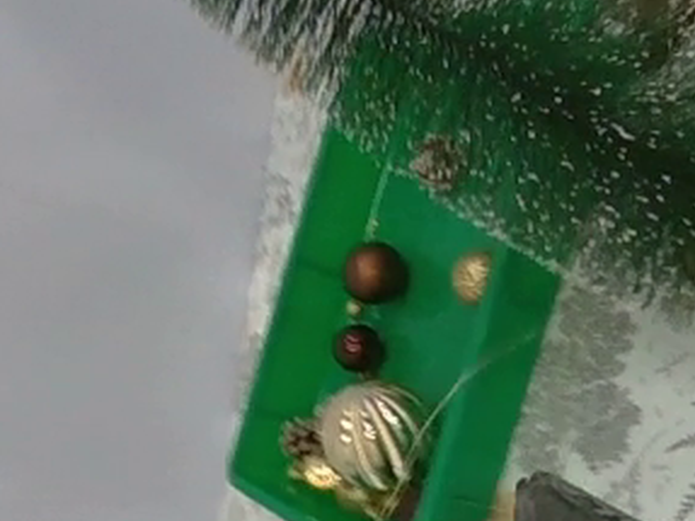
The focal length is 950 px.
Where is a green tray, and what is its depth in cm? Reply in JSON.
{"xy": [441, 338], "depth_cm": 66.9}
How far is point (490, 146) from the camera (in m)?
0.38
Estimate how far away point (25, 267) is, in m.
0.81
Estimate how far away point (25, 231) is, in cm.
81.3
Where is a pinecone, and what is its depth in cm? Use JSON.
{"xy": [301, 442], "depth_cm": 73.4}
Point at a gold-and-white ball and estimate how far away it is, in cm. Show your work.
Pixel: (371, 425)
Edges: (374, 381), (374, 490)
Apparent span = 490 - 381 = 109 px
Actual span ~ 7.2 cm
Depth = focal length * actual span / apparent span = 950 * 7.2 / 109 = 62.8 cm
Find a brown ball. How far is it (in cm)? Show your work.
Pixel: (376, 277)
Edges: (345, 272), (408, 272)
Apparent span = 408 - 345 = 63 px
Actual span ~ 4.6 cm
Depth = focal length * actual span / apparent span = 950 * 4.6 / 63 = 69.4 cm
